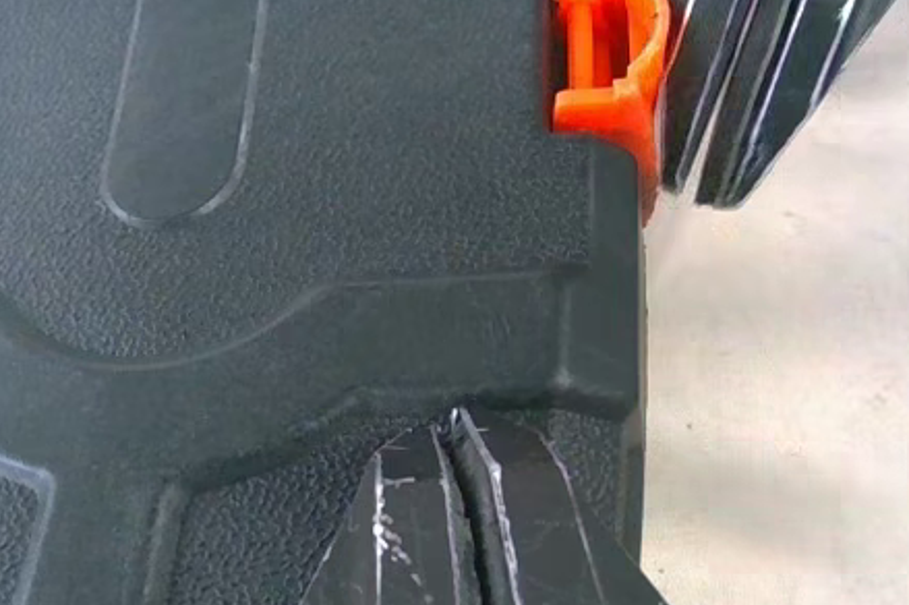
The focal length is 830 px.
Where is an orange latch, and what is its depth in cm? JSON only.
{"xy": [613, 5], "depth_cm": 12.0}
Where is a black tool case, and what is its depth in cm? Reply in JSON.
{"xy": [218, 216], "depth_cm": 11.8}
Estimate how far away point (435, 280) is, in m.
0.106
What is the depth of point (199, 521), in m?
0.097
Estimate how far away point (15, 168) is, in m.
0.131
